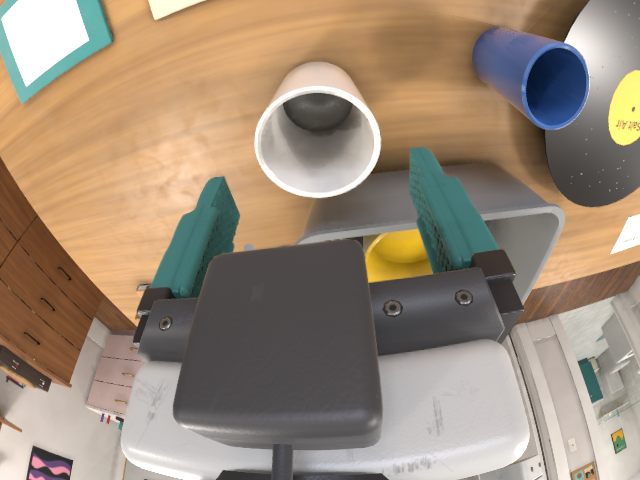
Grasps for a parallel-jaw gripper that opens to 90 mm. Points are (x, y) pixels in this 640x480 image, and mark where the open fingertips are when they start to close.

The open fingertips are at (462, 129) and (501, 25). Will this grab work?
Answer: No

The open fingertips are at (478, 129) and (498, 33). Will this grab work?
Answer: No

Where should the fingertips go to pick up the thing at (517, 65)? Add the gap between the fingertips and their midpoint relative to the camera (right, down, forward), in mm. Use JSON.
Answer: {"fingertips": [[515, 122], [552, 27]], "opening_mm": 90, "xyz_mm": [169, -129, 171]}

